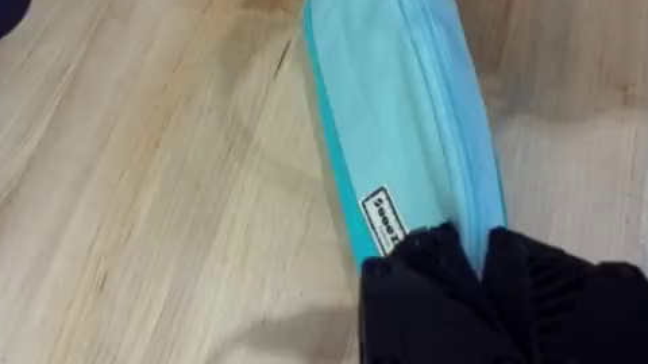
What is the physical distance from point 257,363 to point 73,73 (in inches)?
9.17

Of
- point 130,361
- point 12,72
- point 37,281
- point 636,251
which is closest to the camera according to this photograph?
point 636,251

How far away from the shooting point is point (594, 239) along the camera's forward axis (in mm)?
257

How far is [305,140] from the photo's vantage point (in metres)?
0.303

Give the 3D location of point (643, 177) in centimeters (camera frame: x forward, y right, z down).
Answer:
(26.5, 17.9, -0.3)

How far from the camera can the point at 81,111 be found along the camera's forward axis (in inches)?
13.22

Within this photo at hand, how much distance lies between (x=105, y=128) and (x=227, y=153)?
0.278 ft

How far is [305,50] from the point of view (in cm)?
32.6

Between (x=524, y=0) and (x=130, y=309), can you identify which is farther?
(x=524, y=0)

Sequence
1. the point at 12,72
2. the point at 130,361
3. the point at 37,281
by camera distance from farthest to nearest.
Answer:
the point at 12,72 > the point at 37,281 > the point at 130,361

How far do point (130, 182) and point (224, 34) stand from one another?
117 mm

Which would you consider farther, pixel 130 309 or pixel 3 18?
pixel 3 18

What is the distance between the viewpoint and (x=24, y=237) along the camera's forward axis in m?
0.309

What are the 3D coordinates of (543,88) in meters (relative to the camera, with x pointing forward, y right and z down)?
(0.293, 0.133, -0.057)

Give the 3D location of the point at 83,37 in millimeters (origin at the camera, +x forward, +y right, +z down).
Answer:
(358, -167, -101)

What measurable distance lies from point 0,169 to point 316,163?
0.205 metres

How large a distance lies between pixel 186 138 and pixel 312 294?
12.9cm

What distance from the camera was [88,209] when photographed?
30.9 centimetres

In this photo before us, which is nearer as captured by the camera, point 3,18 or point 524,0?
point 524,0

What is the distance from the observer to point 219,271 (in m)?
0.283

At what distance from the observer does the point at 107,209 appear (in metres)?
0.307

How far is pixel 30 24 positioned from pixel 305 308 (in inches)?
11.29

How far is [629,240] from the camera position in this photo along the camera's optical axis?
0.835ft
